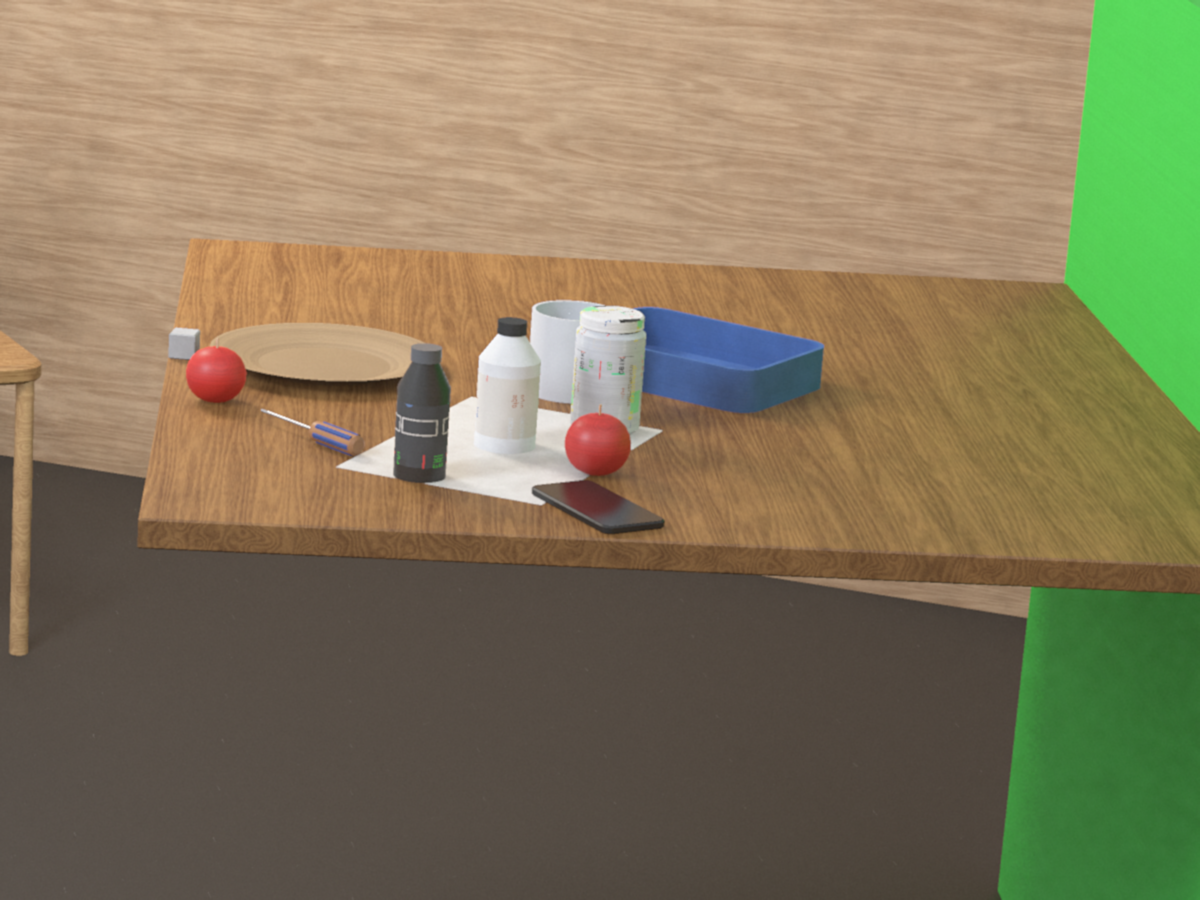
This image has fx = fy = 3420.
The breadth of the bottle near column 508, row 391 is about 0.06 m.
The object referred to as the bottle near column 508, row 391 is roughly 0.14 m long.
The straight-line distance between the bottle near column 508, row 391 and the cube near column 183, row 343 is 0.46 m.
